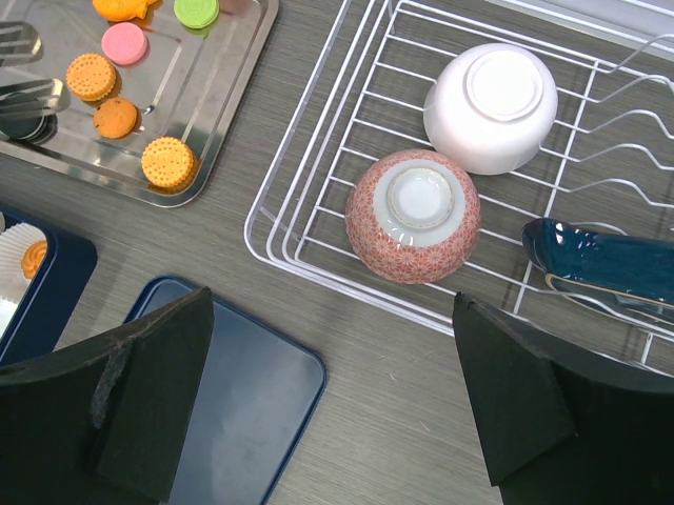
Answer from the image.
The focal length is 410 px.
Query: Would rotating the camera to the right push the orange cookie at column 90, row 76 further from the centre of view?
Result: yes
Query: From the camera's perspective, if the gripper moves sideways to knock the orange cookie aside, is the gripper side closest to the orange cookie its left or right?
Result: left
